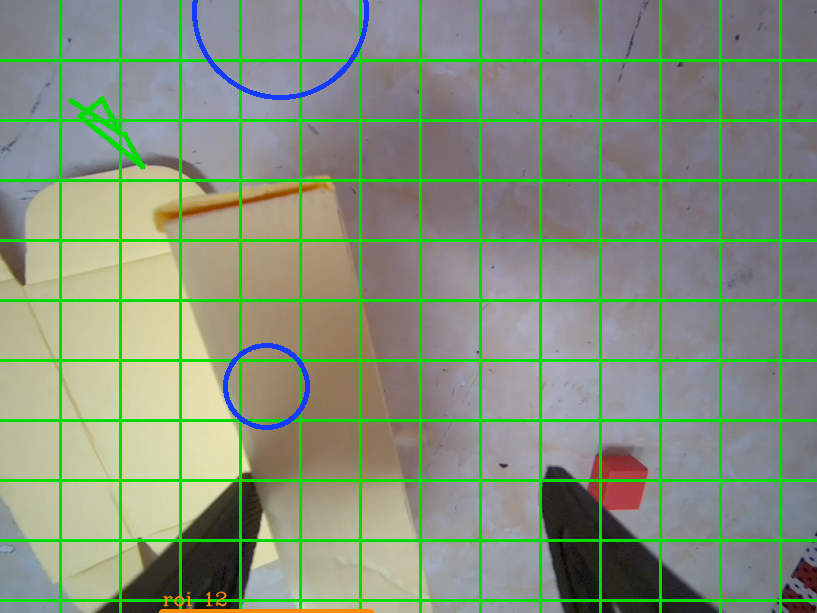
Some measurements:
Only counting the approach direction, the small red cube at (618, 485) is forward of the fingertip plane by 3.6 inches.
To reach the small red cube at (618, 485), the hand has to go right.
